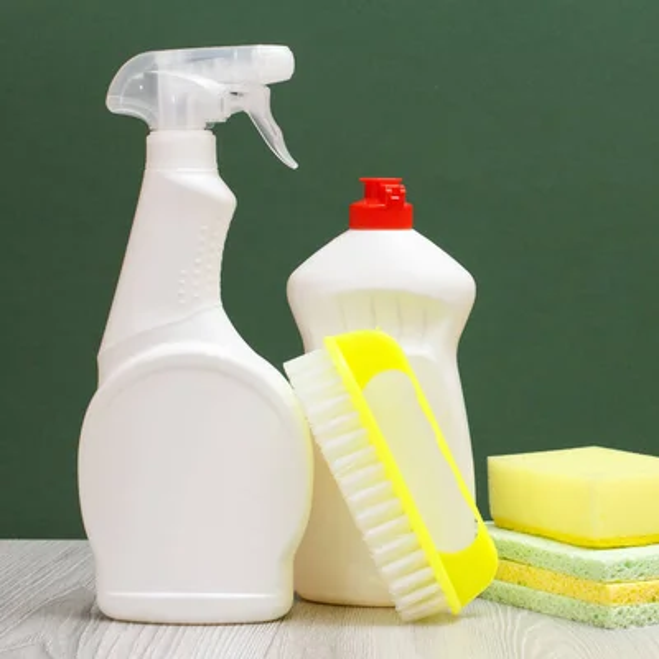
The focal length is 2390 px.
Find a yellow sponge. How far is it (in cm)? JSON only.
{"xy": [638, 587], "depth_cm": 112.5}
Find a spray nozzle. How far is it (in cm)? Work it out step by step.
Location: (205, 89)
Opposite edges: (111, 88), (289, 78)
Apparent span = sqrt((289 - 111)^2 + (88 - 78)^2) = 178 px
True span: about 8.5 cm
Depth = focal length * true span / apparent span = 2390 * 8.5 / 178 = 114.1 cm
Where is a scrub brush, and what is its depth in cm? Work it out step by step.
Location: (394, 472)
Opposite edges: (331, 336), (457, 613)
Apparent span = sqrt((457 - 331)^2 + (613 - 336)^2) = 304 px
True span: about 14.1 cm
Depth = focal length * true span / apparent span = 2390 * 14.1 / 304 = 110.9 cm
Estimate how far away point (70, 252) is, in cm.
139.8
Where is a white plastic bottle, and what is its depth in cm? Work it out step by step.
Location: (188, 373)
Opposite edges: (188, 51), (193, 620)
Apparent span = sqrt((193 - 188)^2 + (620 - 51)^2) = 569 px
True span: about 26.9 cm
Depth = focal length * true span / apparent span = 2390 * 26.9 / 569 = 113.0 cm
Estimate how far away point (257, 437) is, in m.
1.128
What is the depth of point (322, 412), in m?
1.114
